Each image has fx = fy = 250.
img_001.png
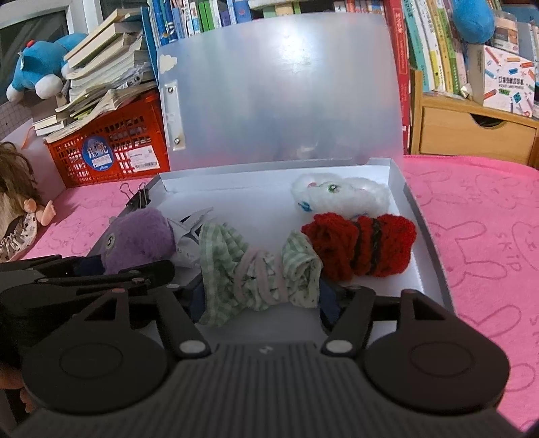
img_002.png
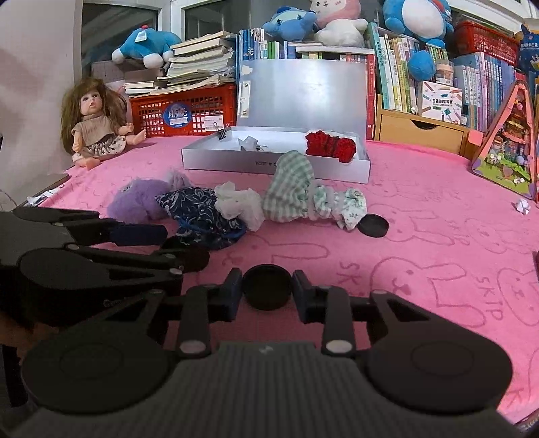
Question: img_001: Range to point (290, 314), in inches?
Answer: 6 in.

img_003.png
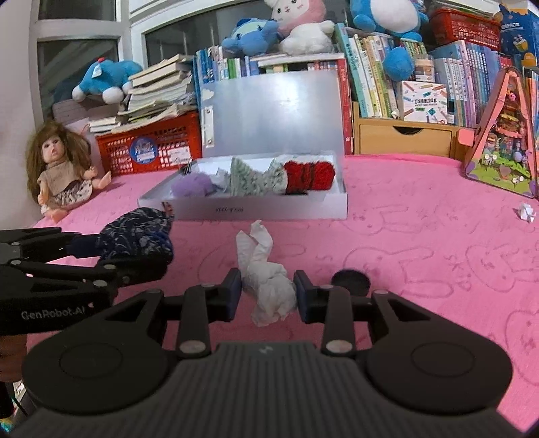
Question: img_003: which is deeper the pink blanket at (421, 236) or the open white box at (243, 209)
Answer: The open white box.

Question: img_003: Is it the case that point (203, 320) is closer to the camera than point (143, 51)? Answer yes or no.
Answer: Yes.

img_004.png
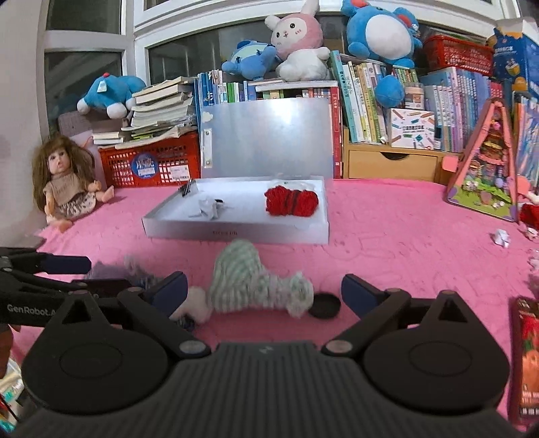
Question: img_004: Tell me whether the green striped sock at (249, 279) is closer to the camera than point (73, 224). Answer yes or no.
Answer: Yes.

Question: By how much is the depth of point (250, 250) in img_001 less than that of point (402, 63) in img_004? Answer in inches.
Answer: 14 in.

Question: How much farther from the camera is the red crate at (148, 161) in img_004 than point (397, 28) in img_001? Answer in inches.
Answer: 18 in.

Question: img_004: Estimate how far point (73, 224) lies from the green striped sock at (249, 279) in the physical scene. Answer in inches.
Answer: 20 in.

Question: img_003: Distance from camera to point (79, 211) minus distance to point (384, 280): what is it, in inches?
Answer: 10 in.

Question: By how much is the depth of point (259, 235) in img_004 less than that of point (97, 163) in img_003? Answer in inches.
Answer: 12 in.

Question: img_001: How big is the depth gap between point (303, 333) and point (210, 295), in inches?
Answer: 1 in.

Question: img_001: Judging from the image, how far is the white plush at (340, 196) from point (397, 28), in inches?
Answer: 10 in.

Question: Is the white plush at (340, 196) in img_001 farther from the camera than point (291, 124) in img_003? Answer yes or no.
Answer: No.

